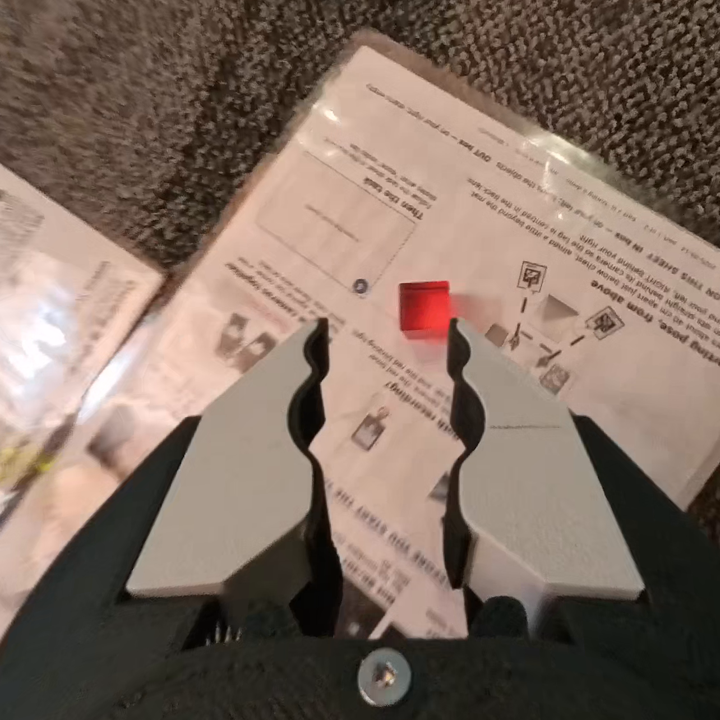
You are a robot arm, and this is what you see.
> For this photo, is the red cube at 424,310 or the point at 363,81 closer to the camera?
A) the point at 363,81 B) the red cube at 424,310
B
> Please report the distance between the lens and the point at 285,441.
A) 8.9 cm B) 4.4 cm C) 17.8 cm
A
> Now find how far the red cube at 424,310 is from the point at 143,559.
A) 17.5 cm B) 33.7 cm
A
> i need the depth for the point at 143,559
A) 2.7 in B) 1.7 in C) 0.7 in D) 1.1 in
A
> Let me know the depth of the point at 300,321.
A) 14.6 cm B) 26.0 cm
B
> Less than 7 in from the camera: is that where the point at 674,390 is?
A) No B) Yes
A
